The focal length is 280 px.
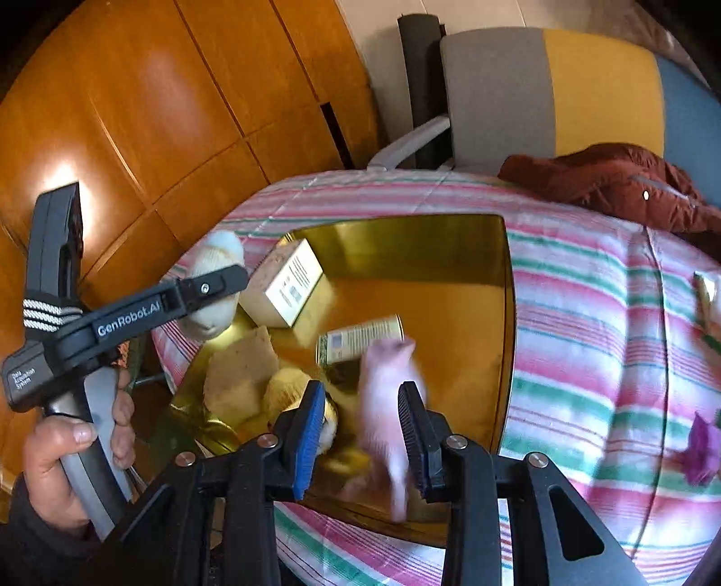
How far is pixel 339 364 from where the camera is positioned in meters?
0.21

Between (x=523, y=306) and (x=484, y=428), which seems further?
(x=523, y=306)

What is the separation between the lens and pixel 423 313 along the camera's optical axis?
256 mm

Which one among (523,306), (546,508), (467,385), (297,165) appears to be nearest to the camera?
(546,508)

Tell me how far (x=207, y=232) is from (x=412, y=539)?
92.9 cm

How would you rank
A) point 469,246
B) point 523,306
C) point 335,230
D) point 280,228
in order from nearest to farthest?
point 523,306, point 469,246, point 335,230, point 280,228

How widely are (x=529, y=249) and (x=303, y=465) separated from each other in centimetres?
30.2

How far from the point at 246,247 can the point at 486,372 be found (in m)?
0.47

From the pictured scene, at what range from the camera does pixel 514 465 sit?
0.07 metres

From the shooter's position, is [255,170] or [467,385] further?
[255,170]

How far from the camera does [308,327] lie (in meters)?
0.29

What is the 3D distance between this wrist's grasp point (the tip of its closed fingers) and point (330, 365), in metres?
0.09

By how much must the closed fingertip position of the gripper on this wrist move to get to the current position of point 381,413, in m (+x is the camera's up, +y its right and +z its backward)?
(-0.018, 0.011, -0.019)

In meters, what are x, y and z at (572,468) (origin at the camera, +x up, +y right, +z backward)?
(-0.105, 0.148, -0.127)

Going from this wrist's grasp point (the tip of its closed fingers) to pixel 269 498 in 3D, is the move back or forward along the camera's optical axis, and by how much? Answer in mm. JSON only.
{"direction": "back", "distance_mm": 69}

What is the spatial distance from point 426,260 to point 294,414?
249 mm

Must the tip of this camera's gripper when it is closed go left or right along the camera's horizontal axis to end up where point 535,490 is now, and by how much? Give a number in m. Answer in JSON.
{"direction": "right", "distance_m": 0.046}

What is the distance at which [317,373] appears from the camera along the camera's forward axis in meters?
0.25

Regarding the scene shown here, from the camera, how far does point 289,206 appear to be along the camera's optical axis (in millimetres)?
553

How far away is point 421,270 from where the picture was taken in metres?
0.29

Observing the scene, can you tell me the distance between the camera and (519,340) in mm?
205

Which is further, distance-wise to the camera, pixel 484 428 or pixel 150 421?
pixel 150 421

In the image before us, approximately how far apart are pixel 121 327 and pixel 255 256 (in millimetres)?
389

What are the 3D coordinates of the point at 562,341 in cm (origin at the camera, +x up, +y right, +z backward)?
(-2.1, 17.1, -18.8)

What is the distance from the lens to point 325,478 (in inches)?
7.25

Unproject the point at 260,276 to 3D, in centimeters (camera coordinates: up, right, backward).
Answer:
(4.5, -11.2, -29.6)

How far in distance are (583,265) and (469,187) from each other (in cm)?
22.4
